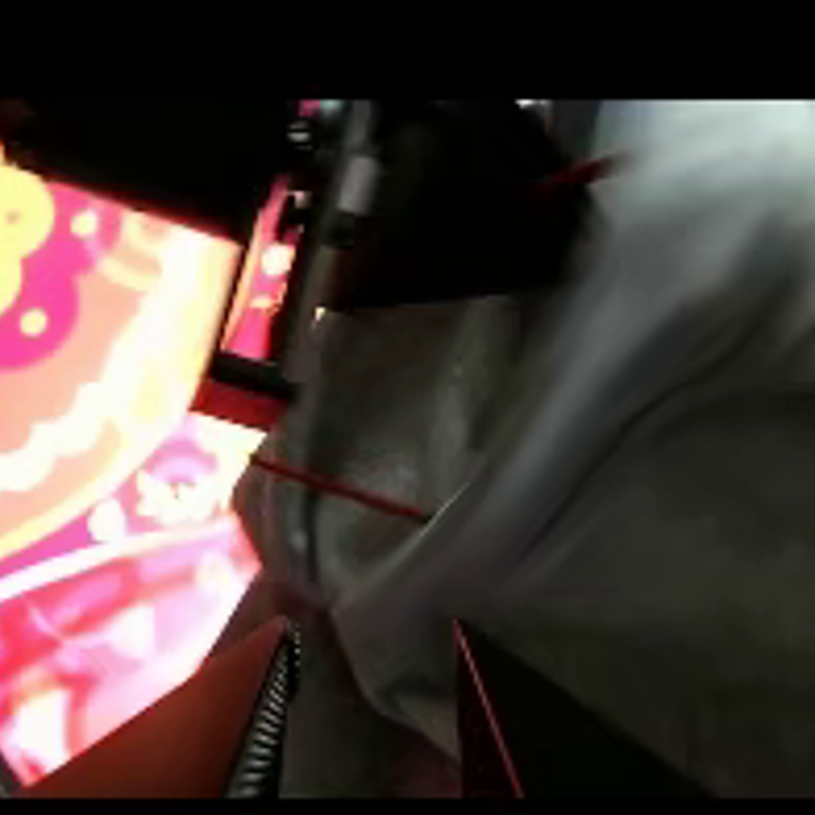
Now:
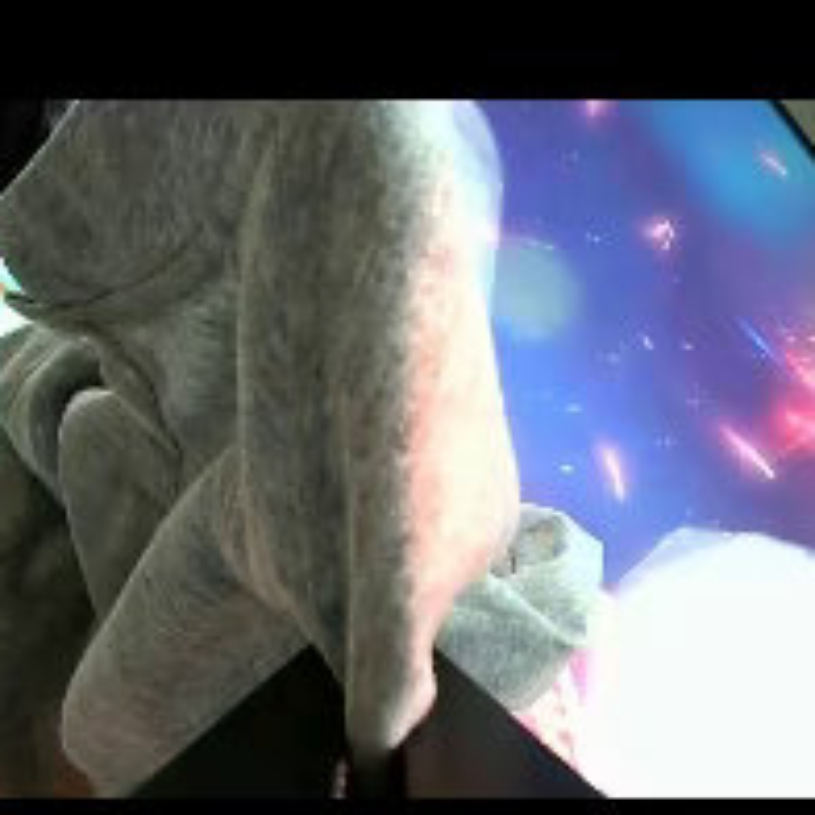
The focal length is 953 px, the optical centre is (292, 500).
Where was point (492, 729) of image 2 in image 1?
on the gripper
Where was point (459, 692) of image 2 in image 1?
on the gripper
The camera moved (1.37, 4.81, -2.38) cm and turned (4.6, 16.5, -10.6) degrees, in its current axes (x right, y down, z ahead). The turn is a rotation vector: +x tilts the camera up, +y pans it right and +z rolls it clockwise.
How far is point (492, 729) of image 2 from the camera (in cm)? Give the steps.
Same point in image 1: it moves with the camera, so can't triangulate
Depth by eye: about 12.0 cm
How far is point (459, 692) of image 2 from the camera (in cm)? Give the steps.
Same point in image 1: it moves with the camera, so can't triangulate
Depth by eye: about 13.2 cm
